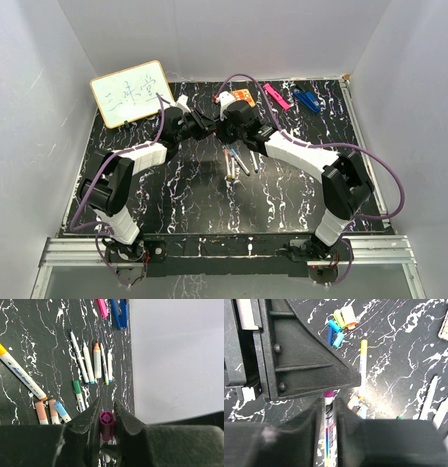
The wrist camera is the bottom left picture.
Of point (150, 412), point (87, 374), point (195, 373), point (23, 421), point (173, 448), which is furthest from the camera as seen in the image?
point (150, 412)

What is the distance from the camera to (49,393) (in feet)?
0.825

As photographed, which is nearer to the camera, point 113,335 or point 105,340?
point 105,340

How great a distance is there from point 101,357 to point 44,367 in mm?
204

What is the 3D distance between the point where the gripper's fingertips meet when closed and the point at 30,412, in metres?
0.145

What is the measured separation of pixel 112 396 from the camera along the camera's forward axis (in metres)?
0.492

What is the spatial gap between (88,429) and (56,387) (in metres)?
0.217

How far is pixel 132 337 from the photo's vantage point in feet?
2.343

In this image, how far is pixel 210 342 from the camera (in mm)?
578

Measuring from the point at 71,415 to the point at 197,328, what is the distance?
631mm

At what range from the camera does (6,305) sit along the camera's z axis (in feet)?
0.614

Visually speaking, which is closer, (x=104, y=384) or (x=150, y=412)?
(x=104, y=384)

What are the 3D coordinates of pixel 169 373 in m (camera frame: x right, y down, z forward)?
(0.292, -0.053, 0.661)

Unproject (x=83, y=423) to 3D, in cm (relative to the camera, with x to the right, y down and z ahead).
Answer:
(-1.5, 2.3, 7.9)

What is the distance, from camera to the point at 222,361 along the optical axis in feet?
1.871

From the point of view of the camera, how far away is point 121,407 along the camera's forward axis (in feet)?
0.365

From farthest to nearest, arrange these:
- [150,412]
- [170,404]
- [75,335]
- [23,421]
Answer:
1. [150,412]
2. [170,404]
3. [75,335]
4. [23,421]

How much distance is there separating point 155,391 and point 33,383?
1.989 ft

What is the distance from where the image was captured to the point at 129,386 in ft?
2.135

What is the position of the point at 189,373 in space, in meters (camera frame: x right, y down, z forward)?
(0.367, -0.049, 0.627)

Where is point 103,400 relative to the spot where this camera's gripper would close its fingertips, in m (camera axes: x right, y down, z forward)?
(-0.016, 0.031, 0.283)

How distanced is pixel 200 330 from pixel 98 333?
472mm

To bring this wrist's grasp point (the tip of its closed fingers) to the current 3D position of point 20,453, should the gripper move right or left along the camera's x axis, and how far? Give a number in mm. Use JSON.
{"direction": "left", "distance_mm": 18}

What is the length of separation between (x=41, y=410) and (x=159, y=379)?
1.934 ft

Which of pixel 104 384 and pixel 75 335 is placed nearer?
pixel 75 335

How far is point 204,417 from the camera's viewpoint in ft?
0.438

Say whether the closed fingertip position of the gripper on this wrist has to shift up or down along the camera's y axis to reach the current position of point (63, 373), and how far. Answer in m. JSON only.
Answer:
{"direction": "up", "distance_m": 0.040}
